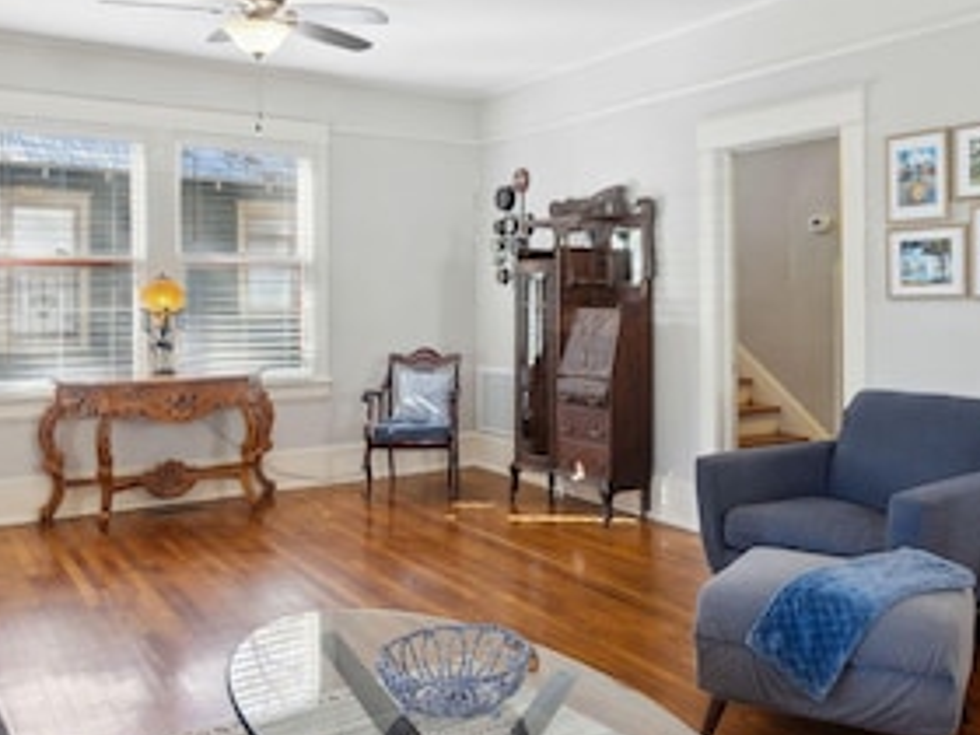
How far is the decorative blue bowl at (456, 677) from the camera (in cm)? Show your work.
Endpoints: (375, 668), (535, 668)
True size ~ 31.9 cm
Size in the image = 535 - 375 = 160 px
Focal length ~ 980 px
Distance from the camera = focal length * true size / size in the image = 980 * 31.9 / 160 = 195.4 cm
